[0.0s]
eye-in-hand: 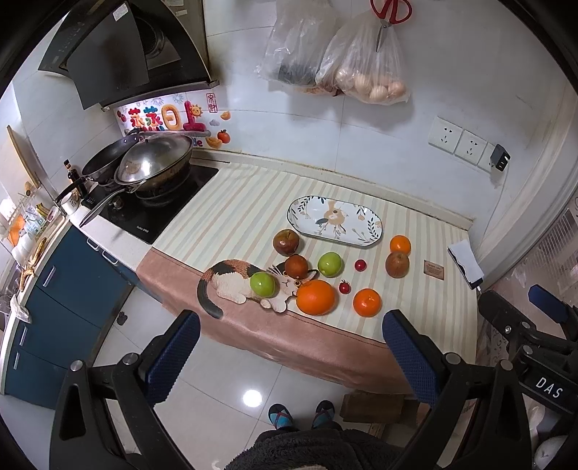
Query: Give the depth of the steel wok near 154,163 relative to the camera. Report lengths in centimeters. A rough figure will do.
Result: ~60cm
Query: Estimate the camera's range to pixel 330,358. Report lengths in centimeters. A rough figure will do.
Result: ~41cm
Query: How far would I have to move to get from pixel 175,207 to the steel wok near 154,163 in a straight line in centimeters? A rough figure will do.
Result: ~18cm
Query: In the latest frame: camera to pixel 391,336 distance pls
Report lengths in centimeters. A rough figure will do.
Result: ~10cm
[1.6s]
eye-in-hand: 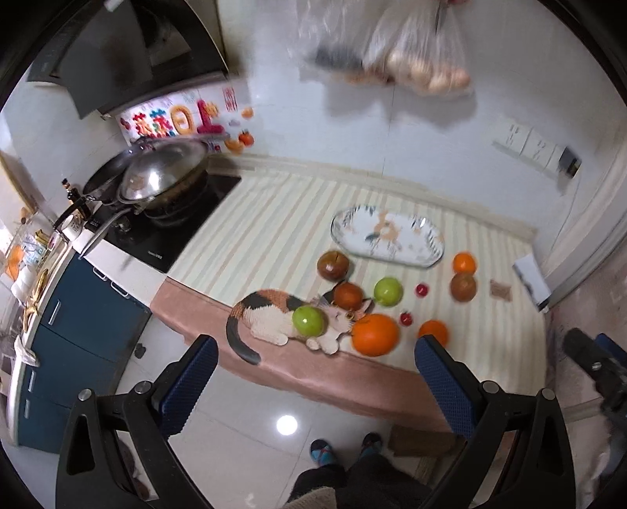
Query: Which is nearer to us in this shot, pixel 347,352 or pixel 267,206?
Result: pixel 347,352
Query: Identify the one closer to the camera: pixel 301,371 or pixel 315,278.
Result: pixel 301,371
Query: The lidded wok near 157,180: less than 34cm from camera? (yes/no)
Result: no
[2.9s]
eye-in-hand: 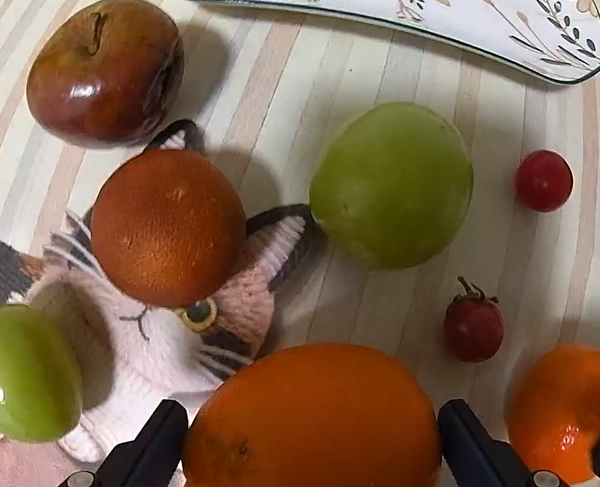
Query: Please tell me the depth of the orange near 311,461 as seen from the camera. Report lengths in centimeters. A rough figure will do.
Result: ~8cm
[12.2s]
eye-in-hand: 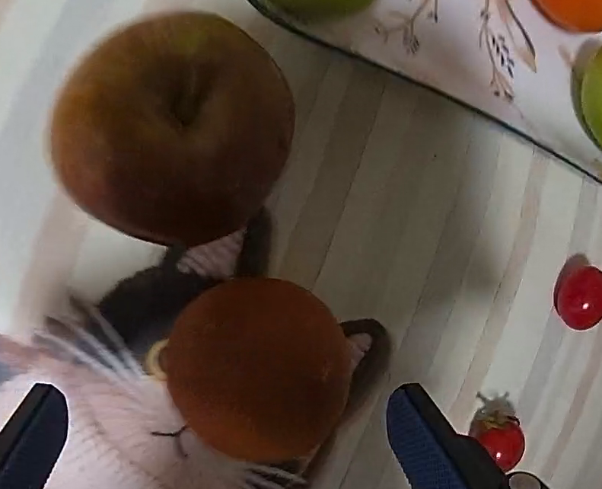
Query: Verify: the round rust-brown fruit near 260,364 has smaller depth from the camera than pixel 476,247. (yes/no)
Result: yes
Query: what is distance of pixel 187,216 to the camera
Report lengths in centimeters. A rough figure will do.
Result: ~11cm
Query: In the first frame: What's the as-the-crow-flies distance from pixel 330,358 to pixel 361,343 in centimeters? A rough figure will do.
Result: ~8cm
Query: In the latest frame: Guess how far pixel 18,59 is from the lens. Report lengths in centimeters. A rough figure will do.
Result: ~14cm
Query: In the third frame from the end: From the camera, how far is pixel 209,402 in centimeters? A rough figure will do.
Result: ~105cm
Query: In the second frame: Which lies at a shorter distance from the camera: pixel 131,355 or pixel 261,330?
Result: pixel 261,330
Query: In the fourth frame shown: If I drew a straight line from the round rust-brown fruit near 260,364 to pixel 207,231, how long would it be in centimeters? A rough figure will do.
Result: ~4cm
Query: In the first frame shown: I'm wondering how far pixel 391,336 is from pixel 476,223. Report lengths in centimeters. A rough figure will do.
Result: ~82cm
